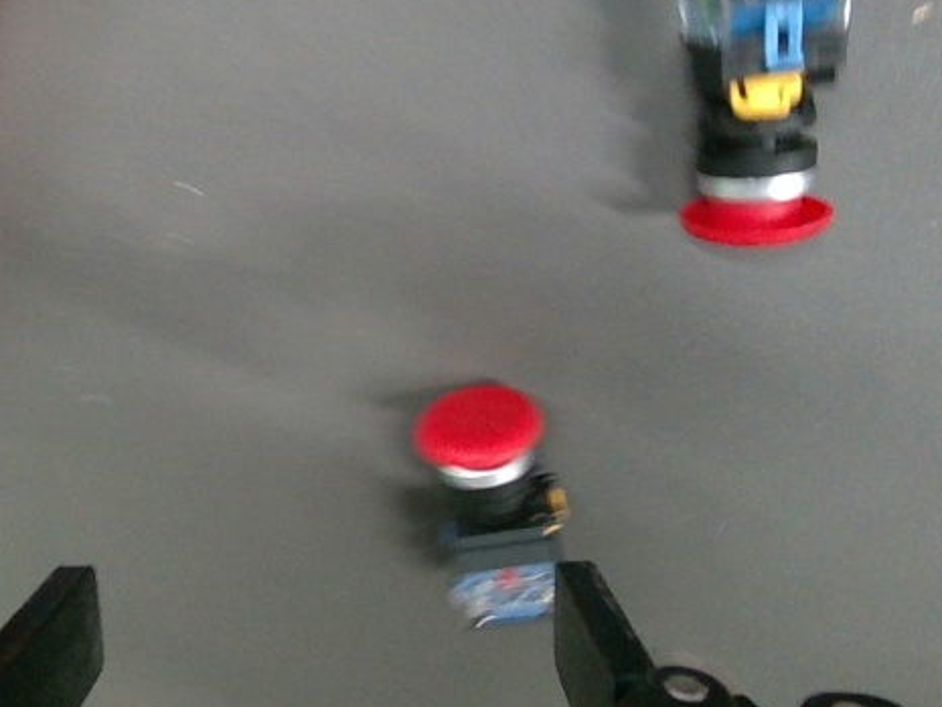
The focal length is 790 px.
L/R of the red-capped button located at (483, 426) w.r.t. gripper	right
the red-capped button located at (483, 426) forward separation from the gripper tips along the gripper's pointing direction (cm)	8.2
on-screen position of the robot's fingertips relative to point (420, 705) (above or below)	above
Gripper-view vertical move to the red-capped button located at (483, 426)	up
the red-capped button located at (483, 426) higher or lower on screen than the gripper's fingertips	higher
